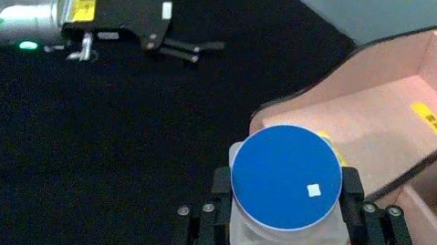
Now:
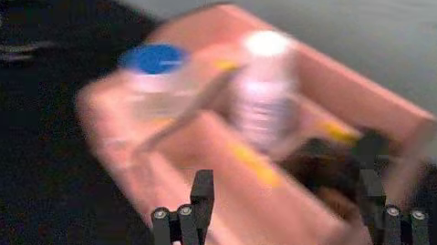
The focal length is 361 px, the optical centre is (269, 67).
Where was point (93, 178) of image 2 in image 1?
hidden
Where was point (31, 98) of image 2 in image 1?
[190, 87]
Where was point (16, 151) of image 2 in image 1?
[173, 147]
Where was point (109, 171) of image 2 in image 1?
hidden
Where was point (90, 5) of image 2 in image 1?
out of view
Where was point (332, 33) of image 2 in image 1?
out of view
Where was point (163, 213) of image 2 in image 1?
on the gripper
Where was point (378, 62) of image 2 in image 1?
out of view
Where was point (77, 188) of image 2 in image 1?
hidden
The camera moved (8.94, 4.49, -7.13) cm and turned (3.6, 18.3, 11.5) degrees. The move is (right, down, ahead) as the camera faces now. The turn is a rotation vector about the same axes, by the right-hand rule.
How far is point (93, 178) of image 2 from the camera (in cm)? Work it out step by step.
In image 1: hidden, so can't triangulate
Depth: about 38.3 cm
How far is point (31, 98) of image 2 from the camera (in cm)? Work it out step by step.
In image 1: (190, 87)
Lens distortion: small
With the camera's turn undone = (190, 87) rotated by (-3.6, -18.3, -11.5) degrees = (64, 144)
Disparity in y = 144 - 98 = 46 px
Pixels from centre = 144 - 67 = 77 px
Depth = (focal length * move down - pixels from centre * move ahead) / disparity = (361 * 4.49 - 77 * (-7.13)) / 46 = (1620.89 - (-549.01)) / 46 = 2169.9 / 46 = 47.2 cm
